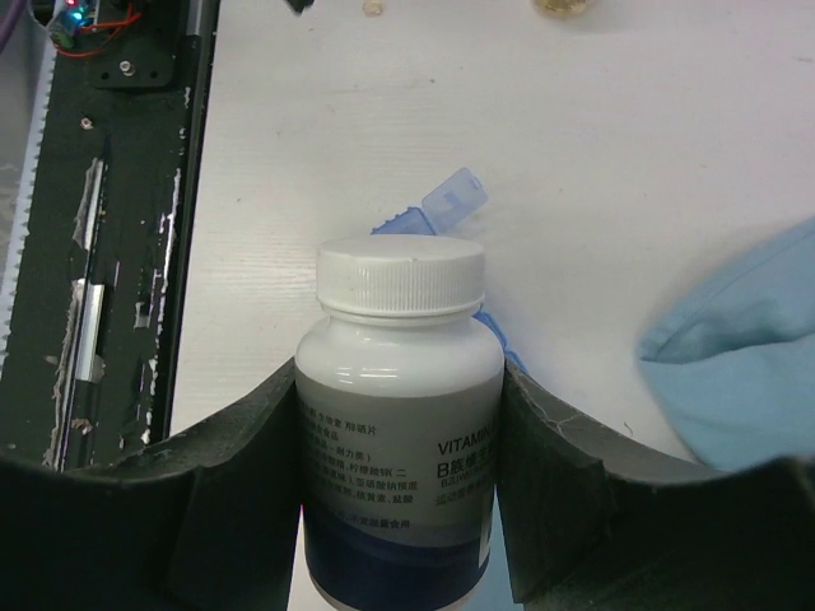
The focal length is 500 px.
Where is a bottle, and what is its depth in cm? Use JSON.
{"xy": [400, 372], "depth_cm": 9.9}
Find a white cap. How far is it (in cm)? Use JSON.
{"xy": [400, 276], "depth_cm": 9.7}
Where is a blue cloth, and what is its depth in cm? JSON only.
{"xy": [729, 359], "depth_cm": 28.7}
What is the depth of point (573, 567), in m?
0.07
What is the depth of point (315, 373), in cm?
10.6
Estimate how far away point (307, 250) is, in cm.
35.5
